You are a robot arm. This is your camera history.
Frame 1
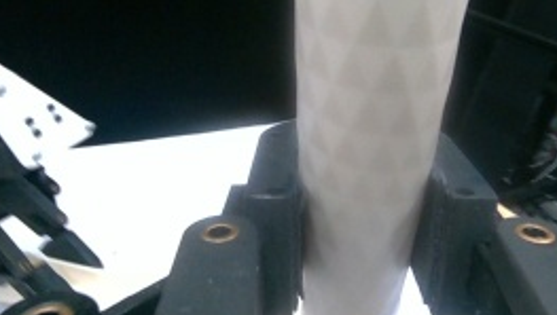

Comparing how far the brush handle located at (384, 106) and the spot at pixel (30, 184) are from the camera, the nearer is the brush handle located at (384, 106).
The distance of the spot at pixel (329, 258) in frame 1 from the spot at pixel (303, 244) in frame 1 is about 7 millimetres.
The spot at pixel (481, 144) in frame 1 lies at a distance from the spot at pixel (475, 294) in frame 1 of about 1529 millimetres.
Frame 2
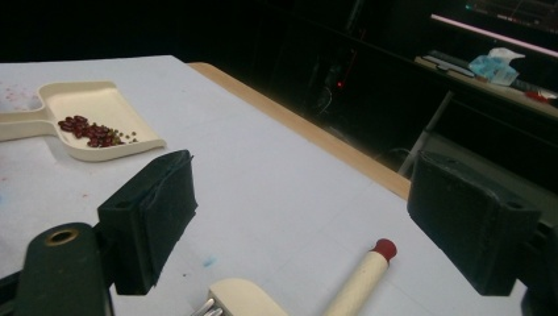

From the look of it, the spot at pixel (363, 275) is 255 millimetres from the camera.
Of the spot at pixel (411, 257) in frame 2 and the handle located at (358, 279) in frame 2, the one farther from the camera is the spot at pixel (411, 257) in frame 2.
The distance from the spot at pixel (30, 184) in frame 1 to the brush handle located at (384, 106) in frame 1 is 296 millimetres.
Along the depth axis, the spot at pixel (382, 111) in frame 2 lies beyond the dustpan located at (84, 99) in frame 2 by 1405 millimetres.
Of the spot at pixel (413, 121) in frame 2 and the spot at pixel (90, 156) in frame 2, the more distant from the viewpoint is the spot at pixel (413, 121) in frame 2.
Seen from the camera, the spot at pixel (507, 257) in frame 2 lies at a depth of 65 millimetres.
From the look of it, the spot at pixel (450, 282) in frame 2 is 302 millimetres from the camera.
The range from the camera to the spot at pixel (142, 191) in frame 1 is 440 millimetres.
